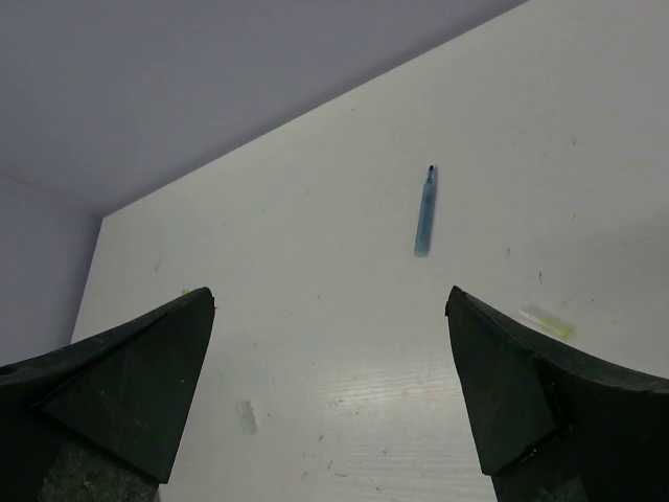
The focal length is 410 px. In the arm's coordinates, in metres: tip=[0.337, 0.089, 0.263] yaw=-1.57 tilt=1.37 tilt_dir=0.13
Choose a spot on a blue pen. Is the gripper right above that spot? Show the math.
Blue pen: pixel (421, 246)
Going straight down, the gripper lands at: (513, 384)
Error right in the picture: about -0.066 m
Error up in the picture: about 0.141 m
Picture right, in the arm's axes = (cos(yaw), sin(yaw)) = (cos(-1.57), sin(-1.57)) = (0.001, -1.000)
Picture up, in the arm's axes = (-sin(yaw), cos(yaw)) = (1.000, 0.001)
Move = error right * picture right + error up * picture up = -0.066 * (0.001, -1.000) + 0.141 * (1.000, 0.001) = (0.141, 0.066) m
Target = tip + move = (0.337, 0.089) + (0.141, 0.066) = (0.478, 0.155) m
Distance to move = sqrt(0.141^2 + 0.066^2) = 0.156 m
Lined up (within 0.02 m)? 0.156 >= 0.02, so no
